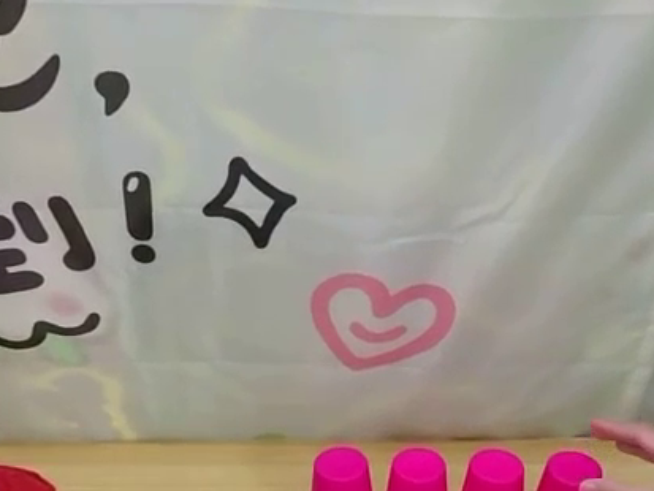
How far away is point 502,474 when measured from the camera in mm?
563

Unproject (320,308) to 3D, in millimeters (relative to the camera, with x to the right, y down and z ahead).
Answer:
(-5, 60, 628)

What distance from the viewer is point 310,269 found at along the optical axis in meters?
0.61

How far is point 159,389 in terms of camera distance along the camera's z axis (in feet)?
2.25

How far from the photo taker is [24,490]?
638mm

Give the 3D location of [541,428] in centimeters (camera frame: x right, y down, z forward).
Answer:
(21.8, 20.5, 72.2)

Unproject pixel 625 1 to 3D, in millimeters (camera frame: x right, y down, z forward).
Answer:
(200, -179, 508)

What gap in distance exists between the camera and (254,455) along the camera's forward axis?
2.294 ft

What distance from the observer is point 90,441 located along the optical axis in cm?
72.5

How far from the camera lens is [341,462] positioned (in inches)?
22.35

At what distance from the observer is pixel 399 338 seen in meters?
0.64

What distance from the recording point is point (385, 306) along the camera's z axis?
2.044ft
